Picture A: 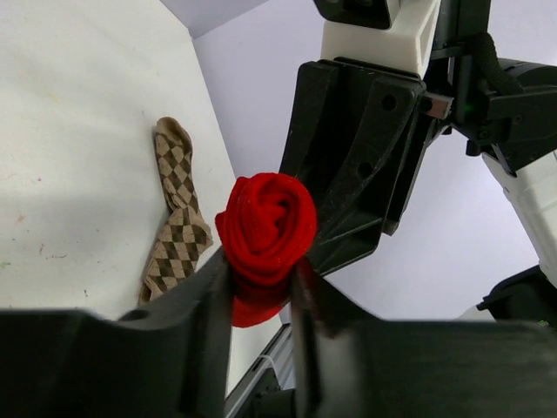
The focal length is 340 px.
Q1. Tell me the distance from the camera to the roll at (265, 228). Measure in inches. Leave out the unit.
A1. 4.5

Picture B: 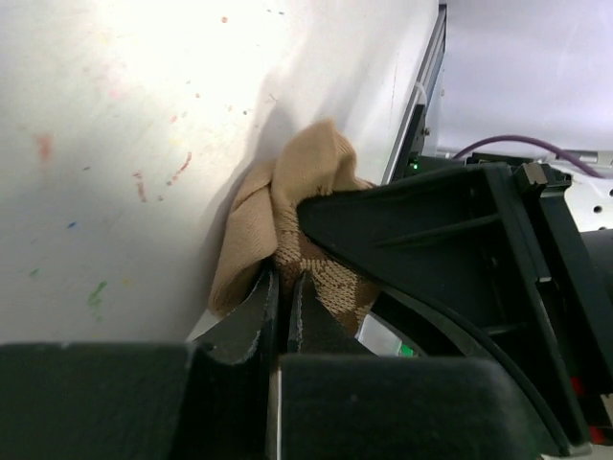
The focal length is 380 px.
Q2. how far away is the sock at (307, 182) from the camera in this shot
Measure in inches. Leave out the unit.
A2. 5.7

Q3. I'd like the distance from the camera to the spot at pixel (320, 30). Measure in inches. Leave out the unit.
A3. 7.3

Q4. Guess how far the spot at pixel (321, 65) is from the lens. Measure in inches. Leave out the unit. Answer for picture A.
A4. 6.7

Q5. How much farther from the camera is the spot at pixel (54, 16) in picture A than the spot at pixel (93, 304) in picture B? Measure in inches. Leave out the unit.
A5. 10.6

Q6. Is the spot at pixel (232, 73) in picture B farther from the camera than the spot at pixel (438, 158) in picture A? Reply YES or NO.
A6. NO.

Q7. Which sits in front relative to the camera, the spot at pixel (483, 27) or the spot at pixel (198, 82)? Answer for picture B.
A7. spot at pixel (198, 82)

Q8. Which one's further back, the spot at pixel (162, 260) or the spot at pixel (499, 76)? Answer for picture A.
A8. spot at pixel (162, 260)

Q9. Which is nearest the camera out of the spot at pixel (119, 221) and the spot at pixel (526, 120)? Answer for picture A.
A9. spot at pixel (526, 120)

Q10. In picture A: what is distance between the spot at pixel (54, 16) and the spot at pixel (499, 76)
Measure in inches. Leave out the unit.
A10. 17.0

